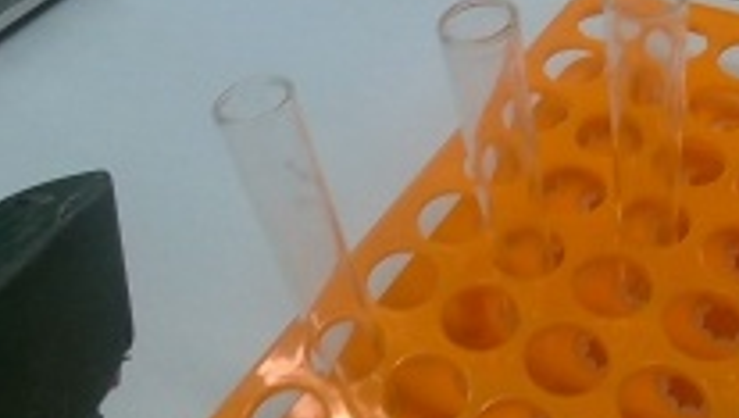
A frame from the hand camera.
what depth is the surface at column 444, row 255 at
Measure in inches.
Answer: 7.6 inches
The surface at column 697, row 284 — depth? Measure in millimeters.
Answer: 175 millimeters
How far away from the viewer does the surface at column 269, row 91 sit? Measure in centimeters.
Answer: 14.3 centimeters
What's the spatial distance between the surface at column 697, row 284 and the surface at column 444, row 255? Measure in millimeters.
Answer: 60 millimeters
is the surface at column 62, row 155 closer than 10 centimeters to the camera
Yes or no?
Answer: no
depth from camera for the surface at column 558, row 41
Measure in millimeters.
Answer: 242 millimeters
